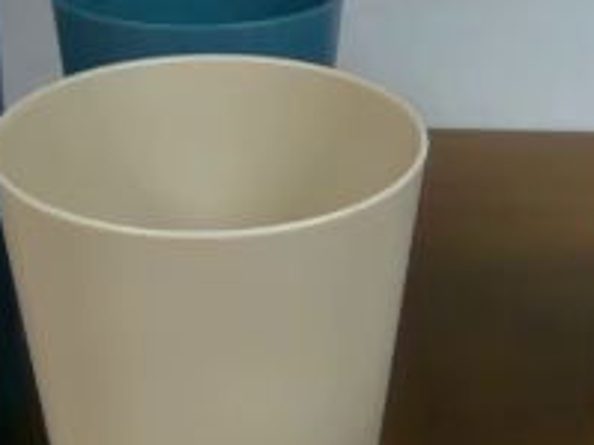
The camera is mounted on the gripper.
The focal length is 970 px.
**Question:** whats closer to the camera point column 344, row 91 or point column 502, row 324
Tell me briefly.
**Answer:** Point column 344, row 91, by the look of it.

